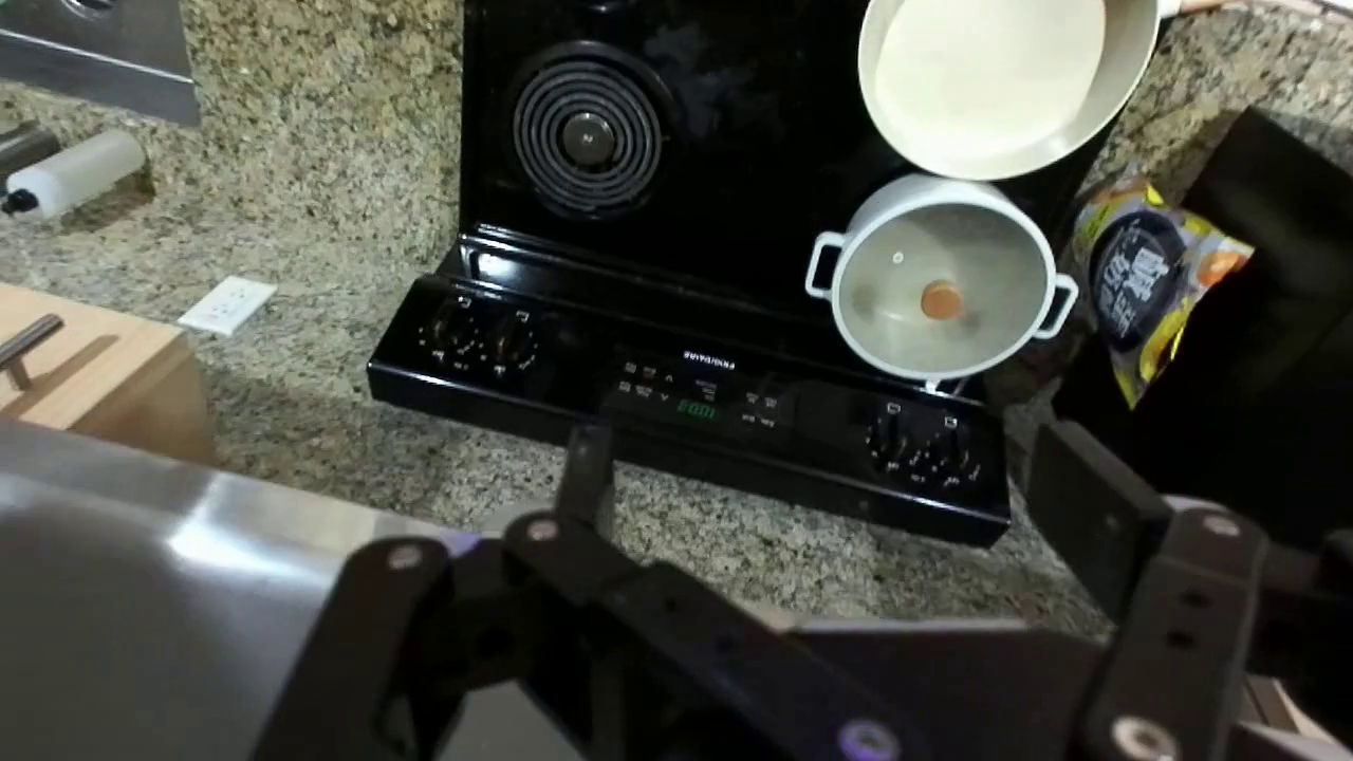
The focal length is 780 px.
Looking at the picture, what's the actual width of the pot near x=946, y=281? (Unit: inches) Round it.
9 in
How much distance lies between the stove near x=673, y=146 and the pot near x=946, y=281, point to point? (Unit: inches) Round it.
14 in
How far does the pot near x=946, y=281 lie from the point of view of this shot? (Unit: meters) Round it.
0.90 m
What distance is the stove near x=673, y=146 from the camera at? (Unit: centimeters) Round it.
94 cm
